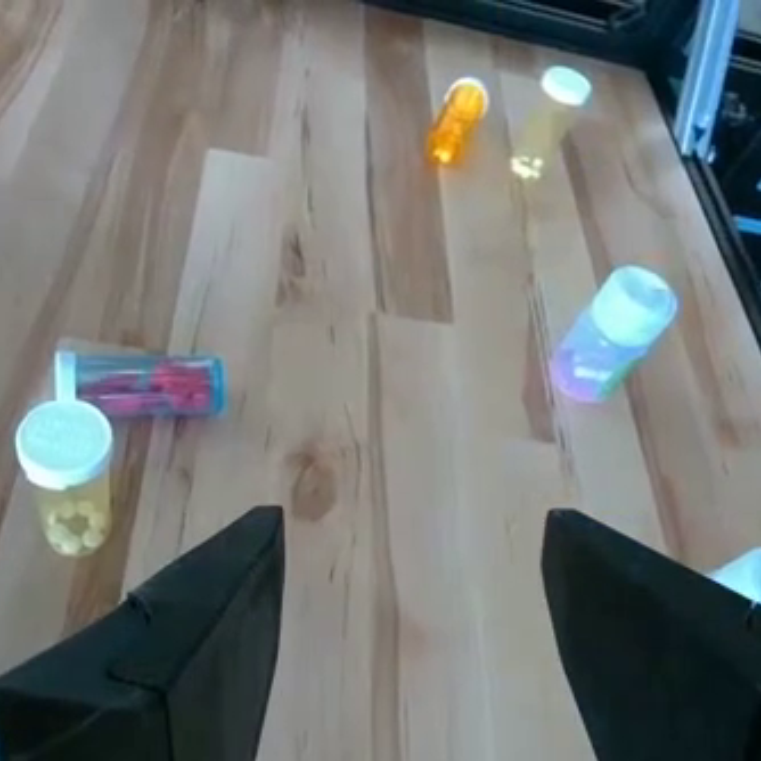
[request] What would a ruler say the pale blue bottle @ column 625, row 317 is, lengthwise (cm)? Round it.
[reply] 7
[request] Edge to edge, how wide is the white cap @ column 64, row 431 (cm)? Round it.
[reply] 3
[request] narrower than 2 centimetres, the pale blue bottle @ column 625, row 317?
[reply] Nope.
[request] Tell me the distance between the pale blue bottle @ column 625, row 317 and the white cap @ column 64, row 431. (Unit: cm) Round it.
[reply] 23
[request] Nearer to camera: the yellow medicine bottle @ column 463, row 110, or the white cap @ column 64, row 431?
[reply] white cap
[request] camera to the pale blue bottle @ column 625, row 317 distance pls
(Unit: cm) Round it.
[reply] 32
